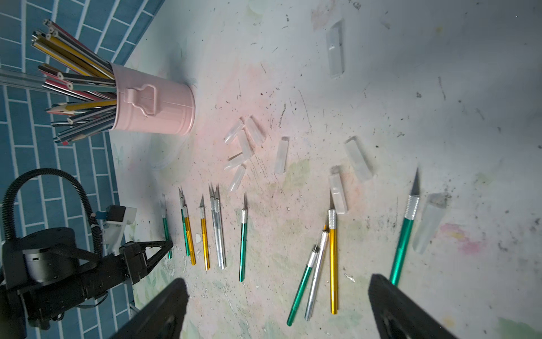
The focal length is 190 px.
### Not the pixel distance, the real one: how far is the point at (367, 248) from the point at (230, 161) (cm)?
21.7

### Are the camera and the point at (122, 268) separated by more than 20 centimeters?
yes

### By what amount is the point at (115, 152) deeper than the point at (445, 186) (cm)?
50.3

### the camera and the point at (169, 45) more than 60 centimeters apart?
no

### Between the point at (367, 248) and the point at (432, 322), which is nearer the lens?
point at (432, 322)

